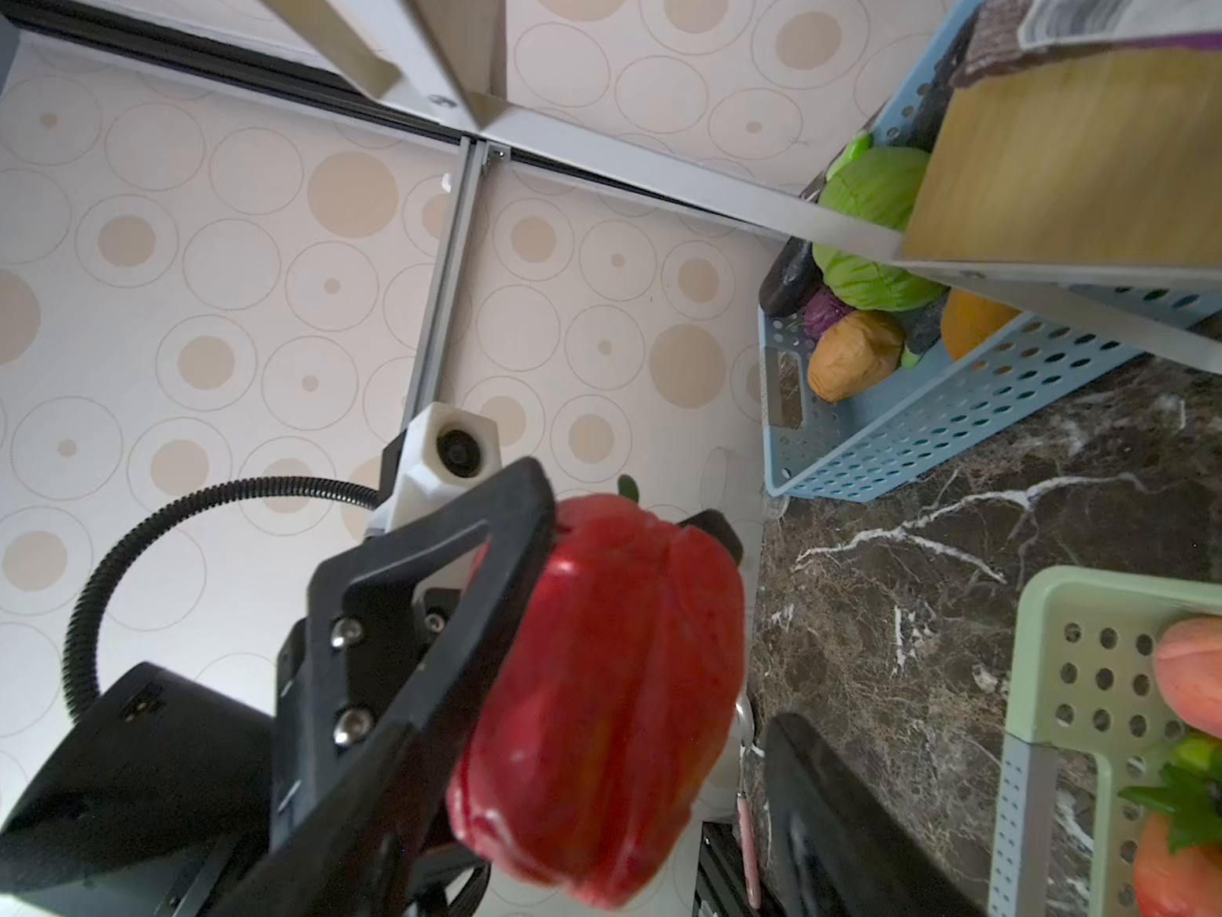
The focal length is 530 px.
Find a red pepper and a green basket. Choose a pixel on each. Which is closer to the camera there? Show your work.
Red pepper: pixel (599, 737), depth ≈ 9.6 cm
Green basket: pixel (1093, 616), depth ≈ 20.5 cm
Depths: 9.6 < 20.5
Answer: red pepper
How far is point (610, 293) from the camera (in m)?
0.686
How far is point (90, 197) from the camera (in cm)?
59.6
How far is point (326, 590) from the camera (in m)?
0.133
